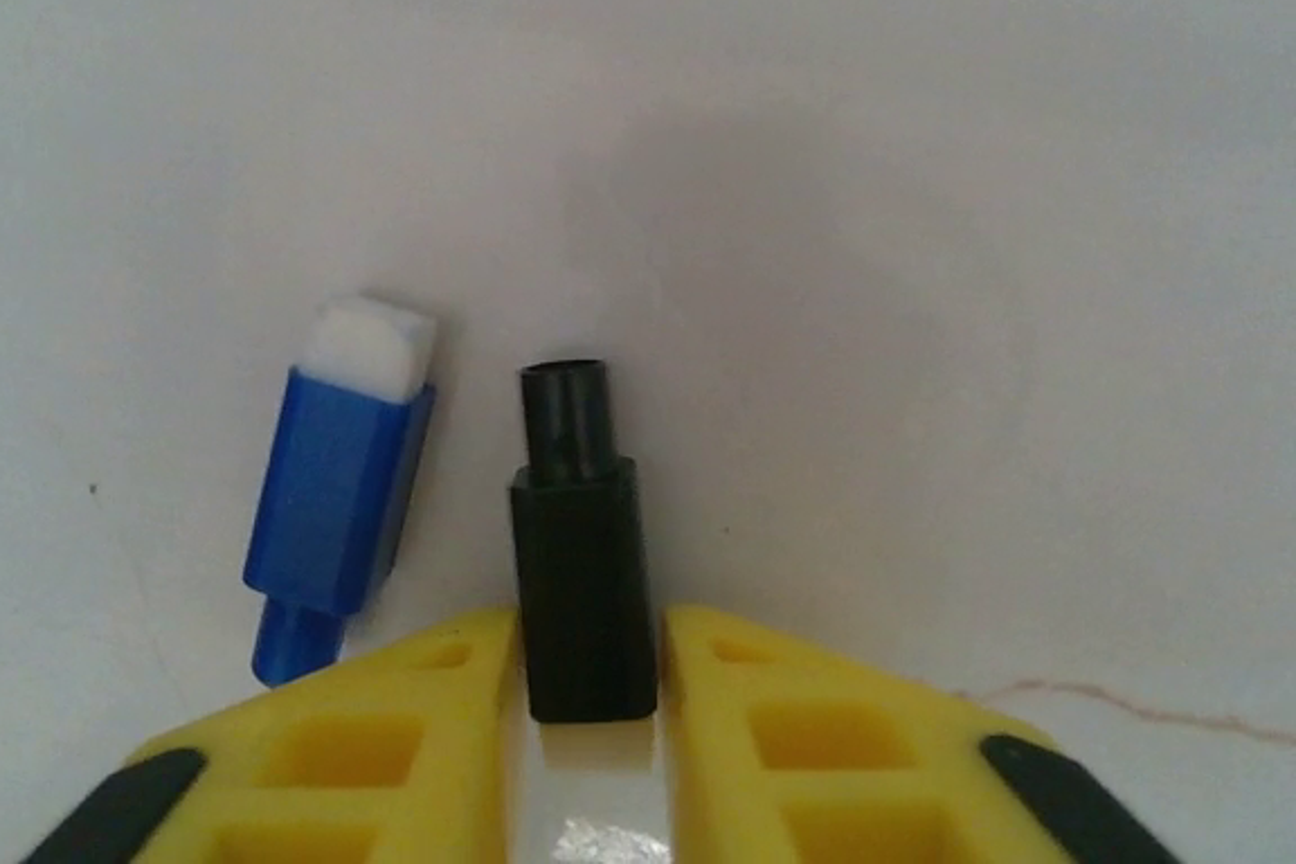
Q: In the photo, is the stubby black pen cap at x=581, y=561 right or left of the loose blue cap at x=336, y=482?
A: Right
Q: Is the width of the stubby black pen cap at x=581, y=561 greater than 30 millimeters? Answer yes or no.
A: No
